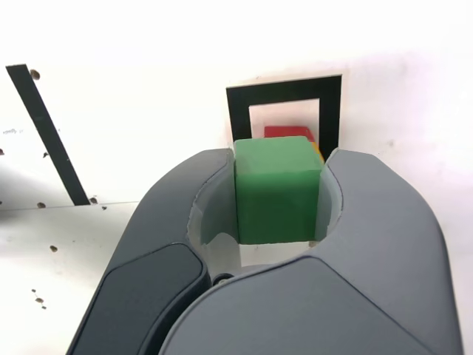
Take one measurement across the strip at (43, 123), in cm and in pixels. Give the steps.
True span: about 14.8 cm
Opposite edges: (15, 66), (84, 204)
Span in pixels = sqrt((84 - 15)^2 + (204 - 66)^2) = 154 px
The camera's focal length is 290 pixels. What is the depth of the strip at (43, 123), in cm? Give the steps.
Depth = focal length * true span / span in pixels = 290 * 14.8 / 154 = 27.9 cm
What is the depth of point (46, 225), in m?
0.341
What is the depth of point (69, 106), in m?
0.267
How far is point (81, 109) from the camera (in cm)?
26.7
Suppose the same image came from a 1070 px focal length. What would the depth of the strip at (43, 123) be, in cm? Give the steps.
Depth = focal length * true span / span in pixels = 1070 * 14.8 / 154 = 102.8 cm
